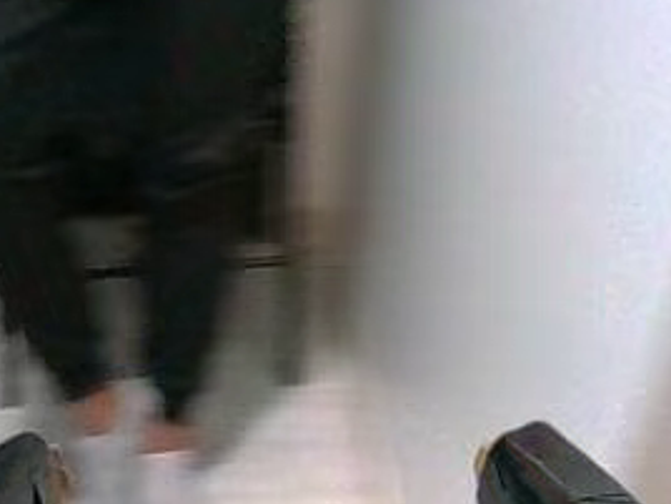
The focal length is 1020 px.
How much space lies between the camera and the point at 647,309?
0.504m

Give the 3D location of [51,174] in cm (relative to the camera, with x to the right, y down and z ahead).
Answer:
(-26.3, -7.2, 92.4)

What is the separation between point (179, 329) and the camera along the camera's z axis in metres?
1.078

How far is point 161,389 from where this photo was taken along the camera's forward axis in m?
1.115

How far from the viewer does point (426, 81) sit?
3.229ft

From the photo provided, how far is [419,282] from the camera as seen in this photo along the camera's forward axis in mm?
989

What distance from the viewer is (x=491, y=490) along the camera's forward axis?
0.104 metres

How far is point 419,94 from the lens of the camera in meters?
1.017

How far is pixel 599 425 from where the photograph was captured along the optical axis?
548 millimetres

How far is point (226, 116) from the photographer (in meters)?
0.977
